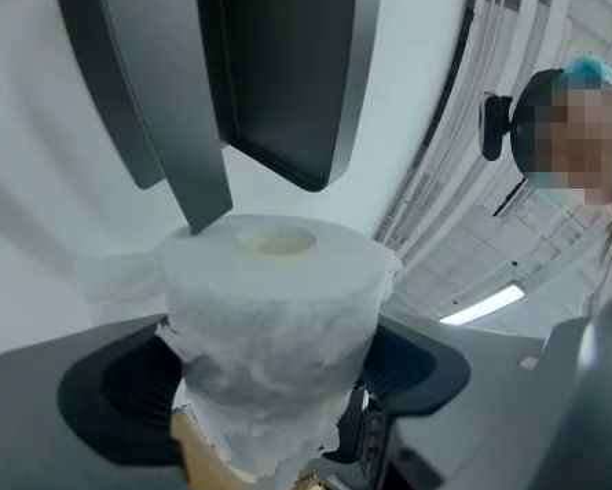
How far off is the surface at (x=421, y=275) from whoever took this picture, in centimetres? No need to be exact. Tell me briefly.

Approximately 294 cm.

Work out whether the surface at (x=391, y=102) or the surface at (x=442, y=304) is the more distant one. Tell me briefly.

The surface at (x=442, y=304), I'd say.

What's the depth to the surface at (x=421, y=83), in centimetres? No need to be exact. Tell me briefly.

Close to 58 cm.

